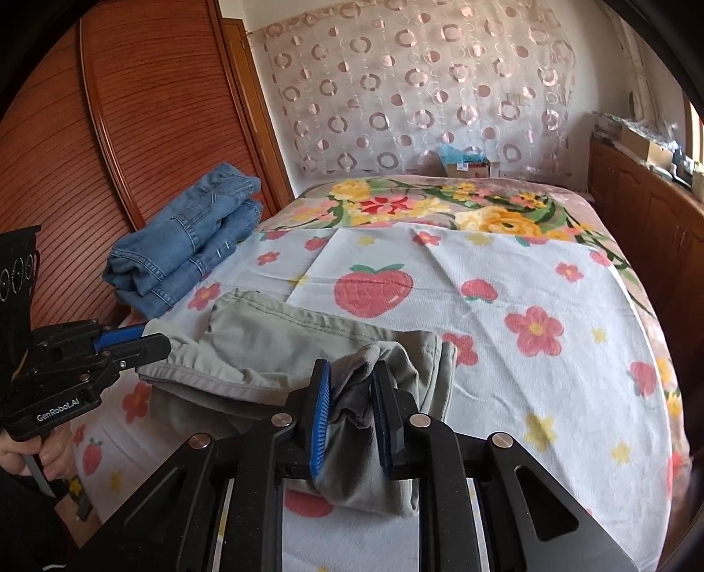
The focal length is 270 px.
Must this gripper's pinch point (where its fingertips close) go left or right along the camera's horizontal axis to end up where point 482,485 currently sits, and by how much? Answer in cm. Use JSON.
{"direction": "right", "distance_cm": 3.7}

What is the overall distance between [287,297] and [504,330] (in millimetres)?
212

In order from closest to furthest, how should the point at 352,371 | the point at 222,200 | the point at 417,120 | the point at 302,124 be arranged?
the point at 352,371
the point at 222,200
the point at 417,120
the point at 302,124

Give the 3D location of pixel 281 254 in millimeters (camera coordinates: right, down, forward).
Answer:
(-93, -66, 367)

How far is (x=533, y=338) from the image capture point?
0.182m

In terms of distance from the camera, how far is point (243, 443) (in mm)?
68

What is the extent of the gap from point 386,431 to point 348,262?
24.9cm

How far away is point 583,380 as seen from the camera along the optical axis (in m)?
0.142

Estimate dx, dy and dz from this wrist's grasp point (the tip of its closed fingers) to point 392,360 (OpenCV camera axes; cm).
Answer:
(2.1, -0.7, 1.5)

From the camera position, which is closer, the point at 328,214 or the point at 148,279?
the point at 148,279

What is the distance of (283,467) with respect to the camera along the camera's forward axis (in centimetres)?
6.6

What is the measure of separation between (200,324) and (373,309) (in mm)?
204

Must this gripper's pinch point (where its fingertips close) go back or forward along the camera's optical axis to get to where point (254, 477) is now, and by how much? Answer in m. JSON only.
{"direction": "back", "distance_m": 0.074}

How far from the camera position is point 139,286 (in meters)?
0.310

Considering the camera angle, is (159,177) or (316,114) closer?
(159,177)

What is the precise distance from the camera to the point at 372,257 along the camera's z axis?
1.017 ft

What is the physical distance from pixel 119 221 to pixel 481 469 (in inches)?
36.30

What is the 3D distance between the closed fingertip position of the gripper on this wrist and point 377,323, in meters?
0.108

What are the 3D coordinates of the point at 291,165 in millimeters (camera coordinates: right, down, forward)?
(-472, -1105, 2013)

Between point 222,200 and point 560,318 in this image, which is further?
point 222,200

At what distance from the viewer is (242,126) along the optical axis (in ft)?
3.136

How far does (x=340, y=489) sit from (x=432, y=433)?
82mm

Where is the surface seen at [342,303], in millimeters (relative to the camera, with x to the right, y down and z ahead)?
(-7, 0, 262)

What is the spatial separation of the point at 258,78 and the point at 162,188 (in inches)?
61.14

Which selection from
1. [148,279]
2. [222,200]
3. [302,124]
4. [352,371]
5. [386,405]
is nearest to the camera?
[386,405]

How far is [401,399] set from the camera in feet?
0.311

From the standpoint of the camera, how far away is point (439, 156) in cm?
161.0
